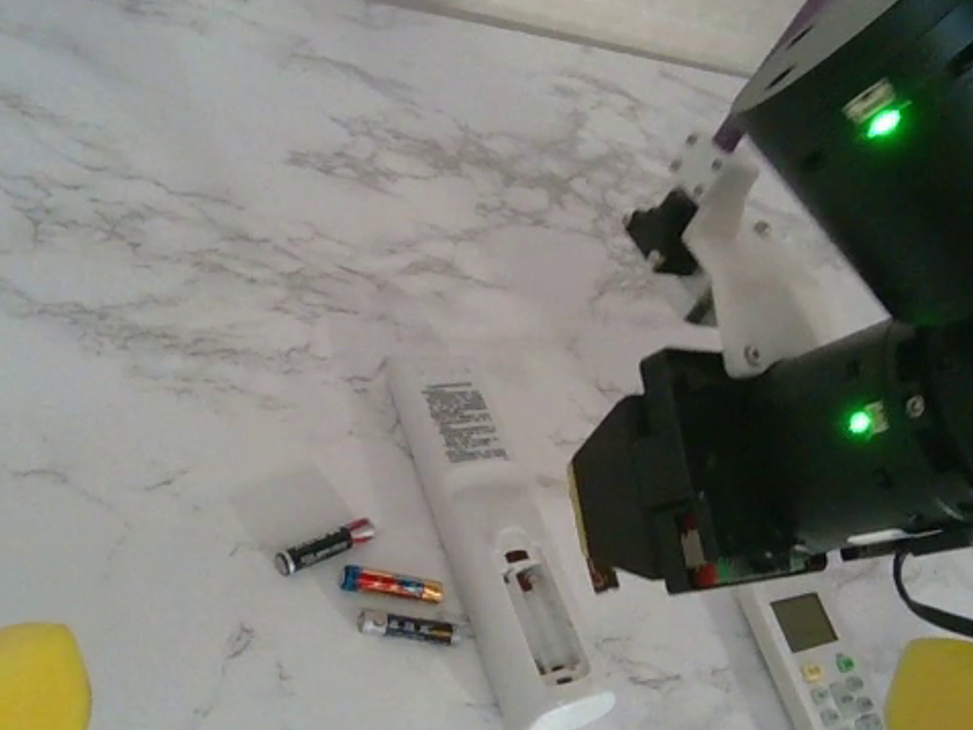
Q1. gripper to the white remote @ (831, 698): go left or go right?
A1. right

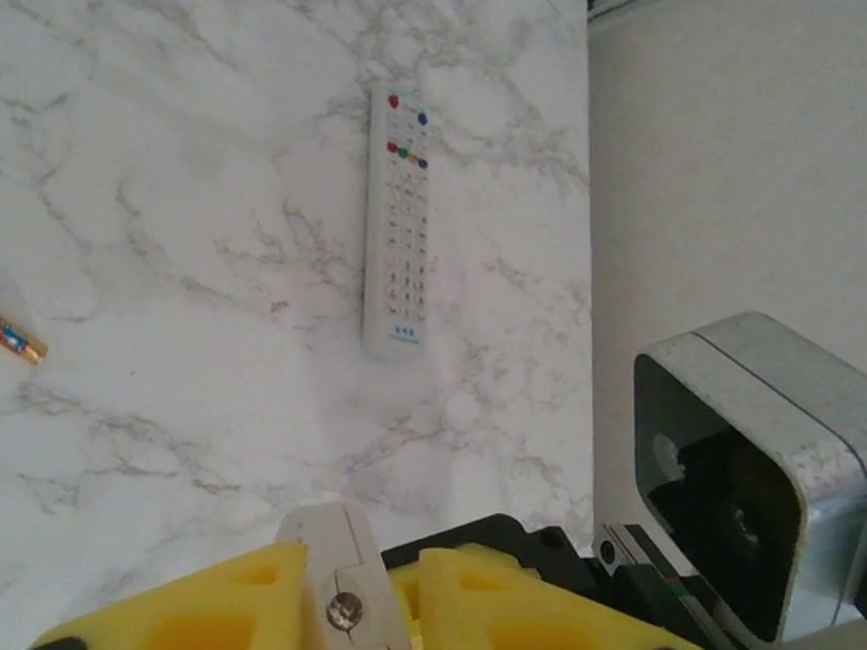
Q2. gripper to the white remote control @ (396, 187): go left or go right?
A2. right

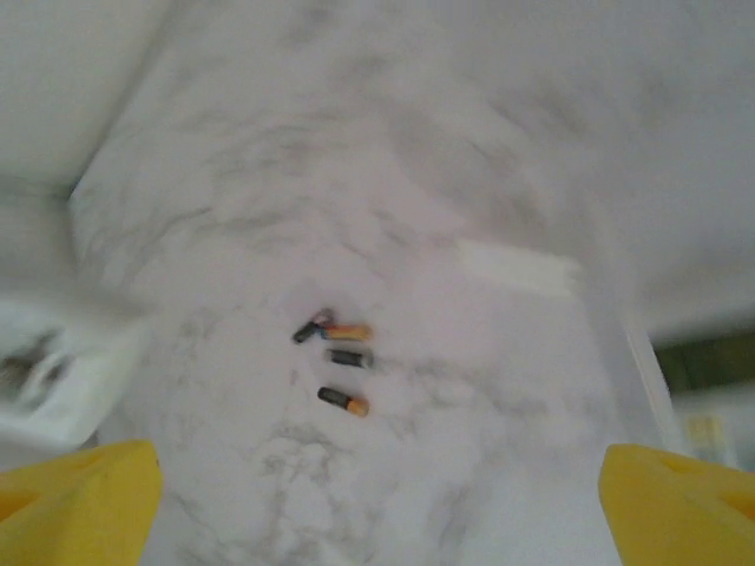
Q3. gripper to the battery @ (339, 356): go left or go right?
A3. left

